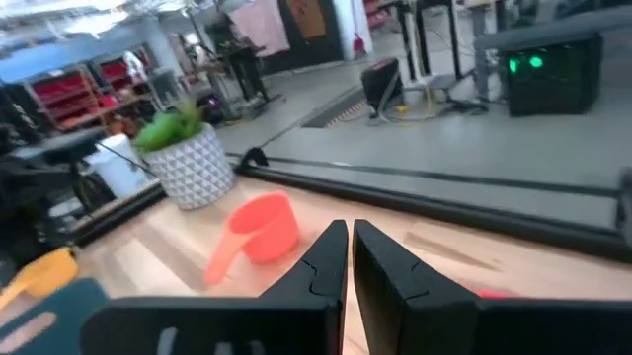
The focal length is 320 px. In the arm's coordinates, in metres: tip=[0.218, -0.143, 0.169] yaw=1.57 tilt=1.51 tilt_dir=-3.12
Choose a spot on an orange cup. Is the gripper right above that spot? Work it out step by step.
Orange cup: at (271, 223)
Spot straight below the gripper: below the picture
Offset right in the picture ≈ -0.109 m
Offset up in the picture ≈ 0.230 m
Picture right, in the arm's axes = (cos(yaw), sin(yaw)) = (cos(1.57), sin(1.57)) = (0.001, 1.000)
Picture up, in the arm's axes = (-sin(yaw), cos(yaw)) = (-1.000, 0.001)
Move = offset right · picture right + offset up · picture up = -0.109 · (0.001, 1.000) + 0.230 · (-1.000, 0.001) = (-0.230, -0.109) m
New position = tip + move = (0.218, -0.143) + (-0.230, -0.109) = (-0.012, -0.252) m
Length of the move = √((-0.230)² + (-0.109)²) = 0.255 m
Lined up (within 0.02 m)? 0.255 ≥ 0.02, so no
